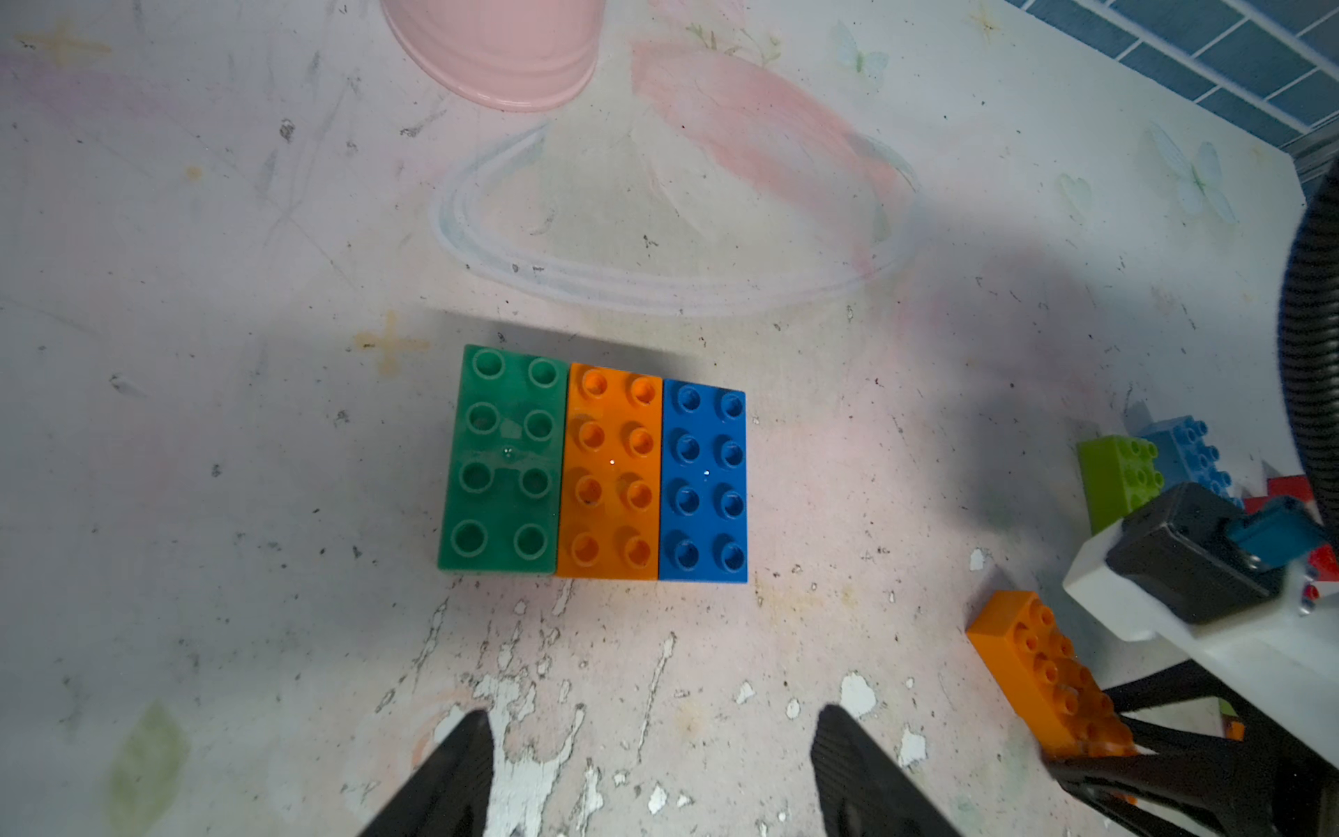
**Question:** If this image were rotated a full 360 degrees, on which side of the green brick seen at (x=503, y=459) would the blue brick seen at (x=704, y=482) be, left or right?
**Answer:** Right

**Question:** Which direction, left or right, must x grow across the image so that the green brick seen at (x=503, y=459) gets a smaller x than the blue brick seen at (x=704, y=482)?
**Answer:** Right

